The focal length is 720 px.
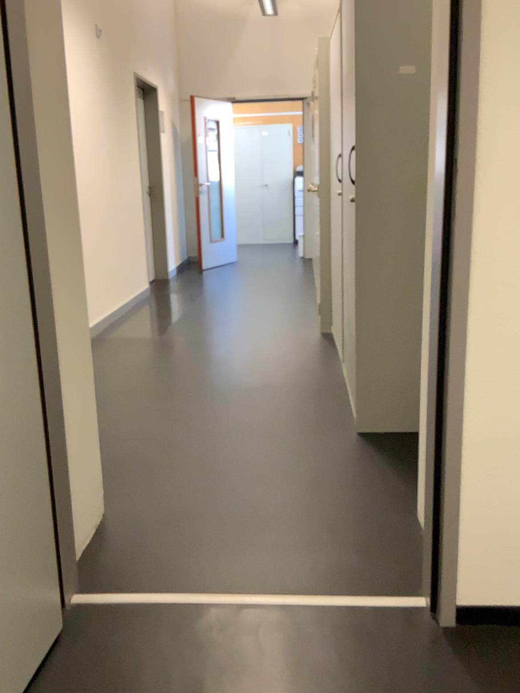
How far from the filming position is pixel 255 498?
2391 millimetres

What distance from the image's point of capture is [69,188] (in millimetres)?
1979

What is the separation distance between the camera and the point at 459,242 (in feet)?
4.94

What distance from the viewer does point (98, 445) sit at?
9.59 ft

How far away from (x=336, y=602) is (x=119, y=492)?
964mm

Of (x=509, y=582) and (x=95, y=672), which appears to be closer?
(x=95, y=672)

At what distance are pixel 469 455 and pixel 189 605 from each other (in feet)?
2.57

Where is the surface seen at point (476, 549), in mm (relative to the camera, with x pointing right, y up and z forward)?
(499, -468, 1665)

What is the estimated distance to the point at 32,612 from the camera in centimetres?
153

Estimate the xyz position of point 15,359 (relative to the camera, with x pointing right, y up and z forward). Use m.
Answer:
(-0.50, -0.03, 1.46)

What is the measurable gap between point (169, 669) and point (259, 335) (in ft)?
11.0

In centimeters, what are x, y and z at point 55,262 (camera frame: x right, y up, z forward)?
(-53, 22, 186)

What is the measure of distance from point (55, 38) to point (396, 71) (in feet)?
4.26

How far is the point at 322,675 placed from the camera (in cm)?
153

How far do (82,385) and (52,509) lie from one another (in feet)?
1.63

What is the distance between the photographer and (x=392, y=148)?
2714 millimetres

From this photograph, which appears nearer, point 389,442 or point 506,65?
point 506,65

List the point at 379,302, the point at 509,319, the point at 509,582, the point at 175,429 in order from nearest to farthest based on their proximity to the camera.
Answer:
the point at 509,319 < the point at 509,582 < the point at 379,302 < the point at 175,429

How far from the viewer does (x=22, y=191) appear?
158 cm

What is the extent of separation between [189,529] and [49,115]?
1.25m

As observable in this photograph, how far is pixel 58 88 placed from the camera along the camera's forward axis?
1.91m

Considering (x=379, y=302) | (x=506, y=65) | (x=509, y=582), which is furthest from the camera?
(x=379, y=302)
